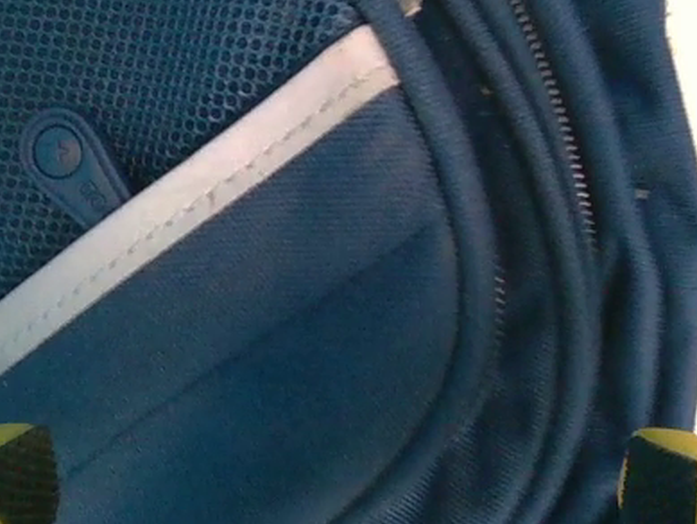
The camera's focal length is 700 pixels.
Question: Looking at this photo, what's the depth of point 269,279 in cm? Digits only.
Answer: 11.7

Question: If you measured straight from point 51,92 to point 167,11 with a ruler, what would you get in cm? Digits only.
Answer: 2.3

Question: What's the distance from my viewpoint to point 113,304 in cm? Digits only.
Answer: 11.5

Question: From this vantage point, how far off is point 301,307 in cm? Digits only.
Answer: 12.0

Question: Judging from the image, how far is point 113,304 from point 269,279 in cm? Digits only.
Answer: 2.6

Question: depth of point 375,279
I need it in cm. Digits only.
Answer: 12.0

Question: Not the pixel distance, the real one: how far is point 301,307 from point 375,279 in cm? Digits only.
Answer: 1.3

